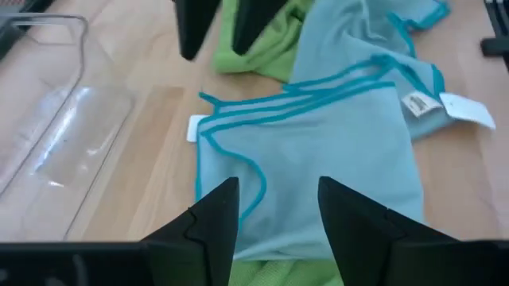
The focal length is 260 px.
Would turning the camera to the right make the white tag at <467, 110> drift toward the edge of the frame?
no

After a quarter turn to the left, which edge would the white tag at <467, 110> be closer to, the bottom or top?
top

